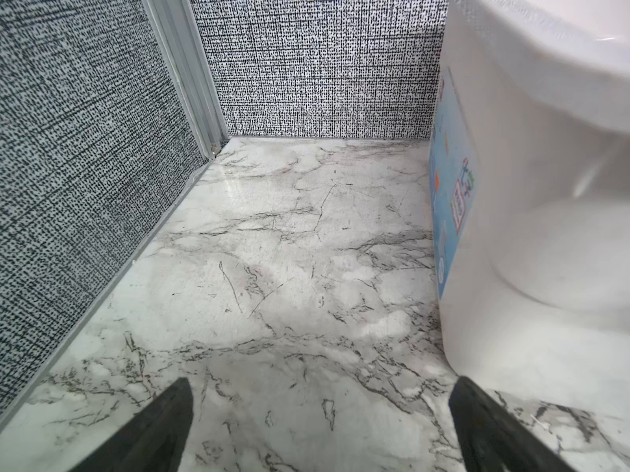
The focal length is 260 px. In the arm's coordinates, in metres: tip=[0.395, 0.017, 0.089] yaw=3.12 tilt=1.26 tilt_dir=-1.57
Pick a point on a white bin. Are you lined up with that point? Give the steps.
White bin: at (558, 169)
Spot straight below the gripper: (325, 447)
Gap right in the picture ≈ 0.068 m
Gap up in the picture ≈ 0.030 m
Picture right, in the arm's axes = (cos(yaw), sin(yaw)) = (cos(3.12), sin(3.12)) = (-1.000, 0.022)
Picture up, in the arm's axes = (-sin(yaw), cos(yaw)) = (-0.022, -1.000)
Move = gap right * picture right + gap up * picture up = 0.068 * (-1.000, 0.022) + 0.030 * (-0.022, -1.000) = (-0.069, -0.029) m
New position = tip + move = (0.395, 0.017) + (-0.069, -0.029) = (0.326, -0.012) m
Distance to move = sqrt((-0.069)^2 + (-0.029)^2) = 0.075 m
Lined up (within 0.02 m)? 0.075 >= 0.02, so no
